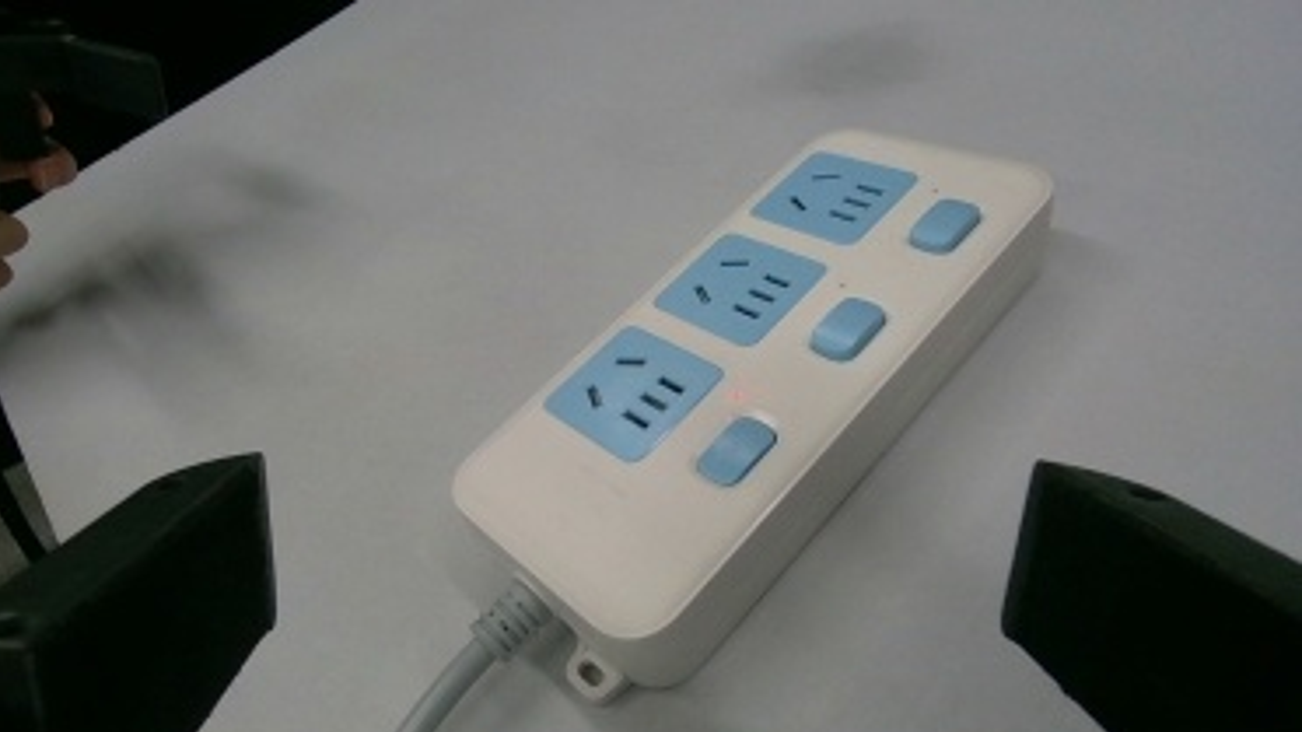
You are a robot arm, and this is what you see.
Question: How wide must the gripper open to fit around the power strip located at (656, 485)? Measure in millimeters.
Answer: 74 millimetres

Question: Estimate how far from the lens the power strip located at (656, 485) is. Measure in millimeters.
Answer: 169 millimetres

